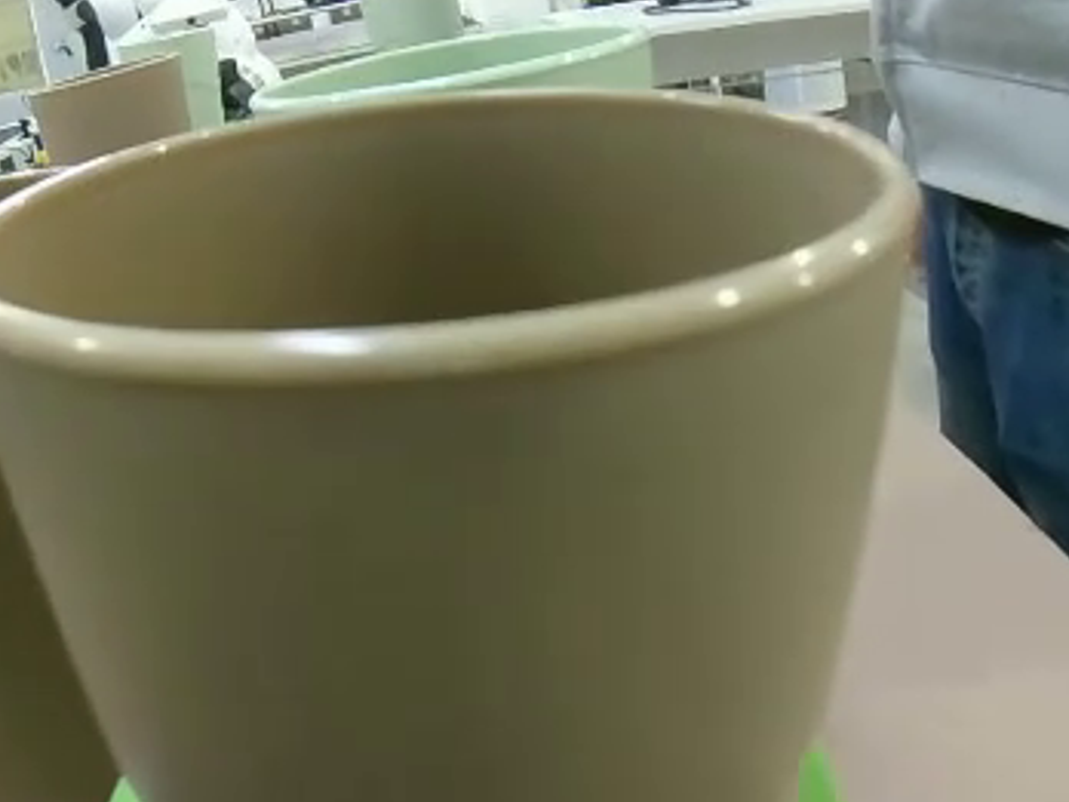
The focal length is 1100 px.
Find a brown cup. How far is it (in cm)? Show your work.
Position in the image: (130, 106)
Edge pixels: (42, 130), (187, 89)
Apparent span = √((187 - 42)² + (130 - 89)²) = 151 px
True span ≈ 8.2 cm
Distance = focal length · true span / apparent span = 1100 · 8.2 / 151 = 59.7 cm
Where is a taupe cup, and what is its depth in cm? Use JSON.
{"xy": [437, 434], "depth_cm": 5.7}
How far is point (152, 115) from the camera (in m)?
0.560
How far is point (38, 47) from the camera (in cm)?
314.0
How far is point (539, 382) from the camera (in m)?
0.055
